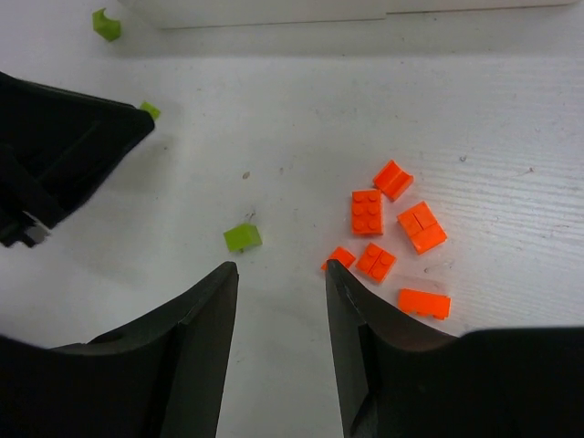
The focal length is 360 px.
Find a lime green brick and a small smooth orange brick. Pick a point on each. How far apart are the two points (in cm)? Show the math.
Lime green brick: at (244, 236), depth: about 21.4 cm
Small smooth orange brick: at (366, 209), depth: about 19.6 cm
Offset across the image: about 7.0 cm
Depth offset = 21.4 - 19.6 = 1.8 cm
Total distance = sqrt(offset across the image^2 + depth offset^2) = sqrt(7.0^2 + 1.8^2) = 7.2 cm
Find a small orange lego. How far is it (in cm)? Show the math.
Pixel: (392, 180)
Edges: (382, 192), (402, 170)
Apparent size = sqrt((402 - 382)^2 + (192 - 170)^2) = 30 px
True size: about 1.6 cm
Distance = focal length * true size / apparent size = 360 * 1.6 / 30 = 19.2 cm
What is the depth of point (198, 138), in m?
0.25
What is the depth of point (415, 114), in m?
0.21
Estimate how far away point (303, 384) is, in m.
0.20
